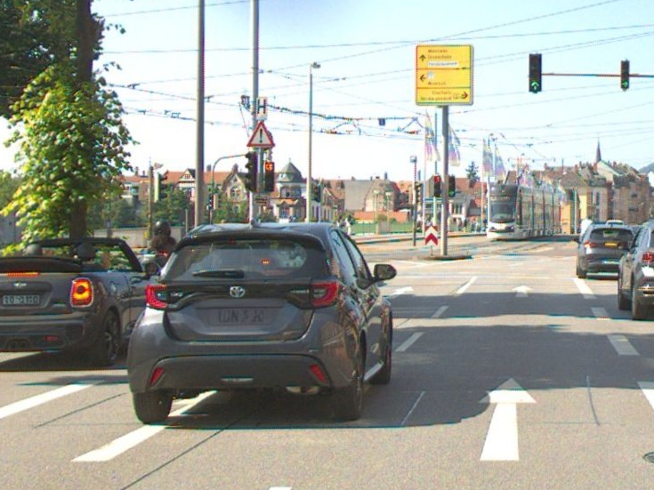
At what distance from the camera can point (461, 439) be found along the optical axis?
32.0ft

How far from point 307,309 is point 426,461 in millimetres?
1901

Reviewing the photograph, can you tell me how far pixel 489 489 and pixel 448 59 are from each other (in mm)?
49664

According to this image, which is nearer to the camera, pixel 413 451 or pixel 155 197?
pixel 413 451

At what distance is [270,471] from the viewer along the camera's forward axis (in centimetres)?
875

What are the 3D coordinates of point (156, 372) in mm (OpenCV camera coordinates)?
(-1175, 841, 10306)

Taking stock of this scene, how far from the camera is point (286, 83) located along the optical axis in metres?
41.4

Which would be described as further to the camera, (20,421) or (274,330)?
(20,421)

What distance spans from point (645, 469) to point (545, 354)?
7630mm

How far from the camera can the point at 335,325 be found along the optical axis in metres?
10.3

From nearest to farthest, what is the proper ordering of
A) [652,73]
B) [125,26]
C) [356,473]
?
[356,473] < [125,26] < [652,73]

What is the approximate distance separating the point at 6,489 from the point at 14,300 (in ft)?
24.9

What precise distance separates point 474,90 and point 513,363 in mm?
42419

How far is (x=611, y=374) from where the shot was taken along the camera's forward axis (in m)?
14.0

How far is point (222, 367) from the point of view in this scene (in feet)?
34.0

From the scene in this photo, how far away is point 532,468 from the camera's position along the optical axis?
8.62 metres

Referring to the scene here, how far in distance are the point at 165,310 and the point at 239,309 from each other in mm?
522

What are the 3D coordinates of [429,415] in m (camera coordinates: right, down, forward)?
(0.78, 1.25, 11.04)

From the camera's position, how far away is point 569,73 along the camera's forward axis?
4360 centimetres

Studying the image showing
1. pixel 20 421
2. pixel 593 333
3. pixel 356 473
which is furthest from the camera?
pixel 593 333

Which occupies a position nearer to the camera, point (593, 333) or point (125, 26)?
point (593, 333)

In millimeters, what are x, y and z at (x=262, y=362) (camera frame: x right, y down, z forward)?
(-443, 787, 10329)

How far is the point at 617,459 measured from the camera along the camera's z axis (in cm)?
894
